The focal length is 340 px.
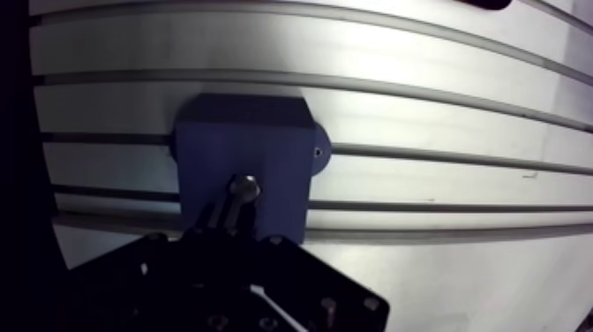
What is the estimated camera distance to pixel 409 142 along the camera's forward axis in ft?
0.84

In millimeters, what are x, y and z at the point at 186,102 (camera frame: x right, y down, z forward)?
(-77, -52, 232)

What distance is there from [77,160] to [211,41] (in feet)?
0.50

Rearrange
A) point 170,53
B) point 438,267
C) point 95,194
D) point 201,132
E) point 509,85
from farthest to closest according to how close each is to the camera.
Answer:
1. point 438,267
2. point 95,194
3. point 509,85
4. point 170,53
5. point 201,132

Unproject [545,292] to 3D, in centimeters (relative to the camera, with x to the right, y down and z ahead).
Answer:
(34.9, 16.2, 35.0)

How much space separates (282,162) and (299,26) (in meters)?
0.10

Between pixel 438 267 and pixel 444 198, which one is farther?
pixel 438 267

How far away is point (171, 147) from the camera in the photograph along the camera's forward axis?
23.6 centimetres

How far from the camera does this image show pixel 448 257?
0.30 meters

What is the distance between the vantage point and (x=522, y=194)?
0.29m

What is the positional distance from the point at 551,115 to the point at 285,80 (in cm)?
26.1

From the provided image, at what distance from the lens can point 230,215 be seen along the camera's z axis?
156mm

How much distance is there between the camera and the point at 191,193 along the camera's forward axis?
0.19 m

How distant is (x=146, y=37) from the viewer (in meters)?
0.21

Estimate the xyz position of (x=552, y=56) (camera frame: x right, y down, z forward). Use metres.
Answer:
(0.235, -0.108, 0.225)

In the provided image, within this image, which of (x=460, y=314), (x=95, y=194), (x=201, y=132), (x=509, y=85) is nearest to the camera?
(x=201, y=132)

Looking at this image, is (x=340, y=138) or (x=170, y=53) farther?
(x=340, y=138)

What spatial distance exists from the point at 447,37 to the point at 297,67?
0.12 meters

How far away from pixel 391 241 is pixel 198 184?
183 millimetres

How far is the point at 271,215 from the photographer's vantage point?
0.638 ft

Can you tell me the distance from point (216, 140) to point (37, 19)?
0.20 m

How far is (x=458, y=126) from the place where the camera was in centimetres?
25.1

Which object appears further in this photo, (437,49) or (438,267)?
(438,267)
